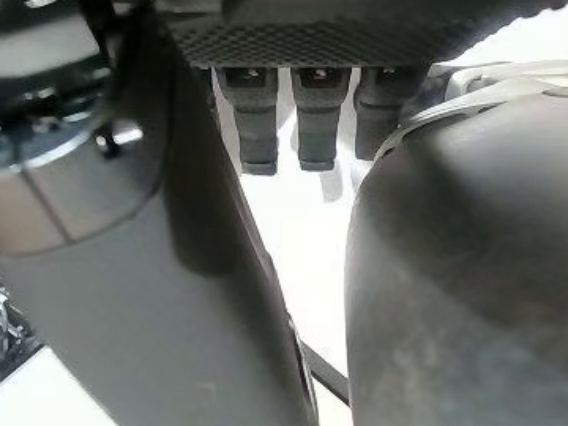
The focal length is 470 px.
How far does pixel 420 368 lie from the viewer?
0.063 meters

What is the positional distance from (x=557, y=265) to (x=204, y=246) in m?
0.048

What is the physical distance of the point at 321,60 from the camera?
8.1 centimetres

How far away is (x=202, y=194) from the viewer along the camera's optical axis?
5.9cm

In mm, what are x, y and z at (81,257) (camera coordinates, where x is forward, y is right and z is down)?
(56, -24, 5)

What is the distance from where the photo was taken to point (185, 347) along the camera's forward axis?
68 mm

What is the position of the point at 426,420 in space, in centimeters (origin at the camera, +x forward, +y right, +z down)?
(5.8, 1.8, 2.6)

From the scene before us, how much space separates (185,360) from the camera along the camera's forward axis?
7.0 centimetres

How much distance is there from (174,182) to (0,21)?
0.022 meters

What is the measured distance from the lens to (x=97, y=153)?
0.049 meters

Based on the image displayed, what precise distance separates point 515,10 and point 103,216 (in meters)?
0.054

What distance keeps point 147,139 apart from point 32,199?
0.013m

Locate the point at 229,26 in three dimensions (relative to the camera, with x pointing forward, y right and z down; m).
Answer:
(0.063, -0.007, -0.023)

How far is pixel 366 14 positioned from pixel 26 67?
0.128 ft

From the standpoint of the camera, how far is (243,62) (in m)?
0.080

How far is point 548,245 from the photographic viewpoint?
0.069 m

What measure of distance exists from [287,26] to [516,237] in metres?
0.045

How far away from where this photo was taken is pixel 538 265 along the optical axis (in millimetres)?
66
